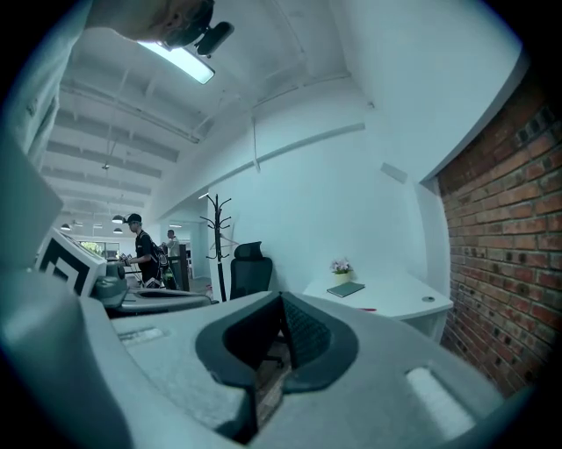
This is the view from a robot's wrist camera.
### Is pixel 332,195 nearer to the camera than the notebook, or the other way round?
Going with the notebook.

